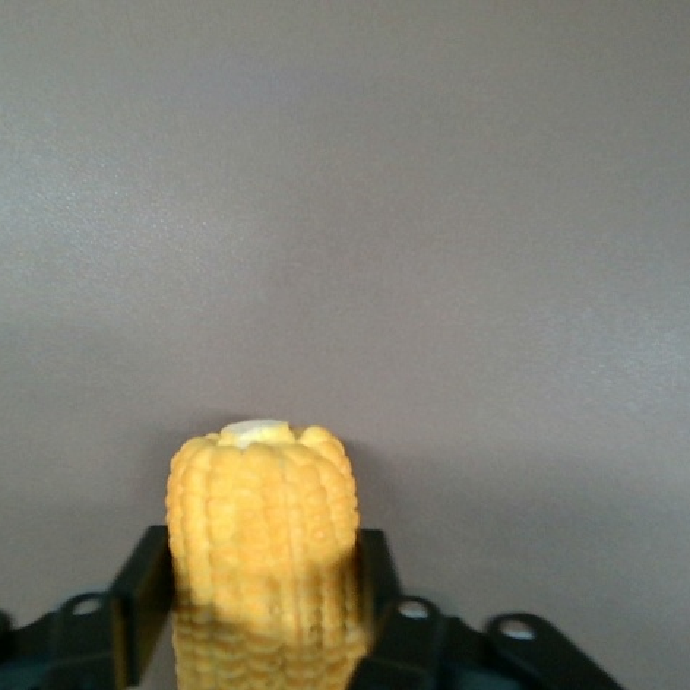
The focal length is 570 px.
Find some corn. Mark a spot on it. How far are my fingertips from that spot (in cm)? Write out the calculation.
Where the fingertips would meet: at (269, 559), depth: about 16.4 cm
Corn: at (262, 503), depth: about 13.9 cm
Ahead = object depth - fingertip depth = 13.9 - 16.4 = -2.5 cm
Right of the fingertips: about 0.0 cm
Down from the fingertips: about -2.3 cm
Total distance = sqrt(ahead^2 + right^2 + down^2) = sqrt((-2.5)^2 + 0.0^2 + (-2.3)^2) = 3.4 cm
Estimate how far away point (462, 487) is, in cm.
17.2
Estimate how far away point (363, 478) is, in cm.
17.2
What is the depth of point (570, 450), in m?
0.172
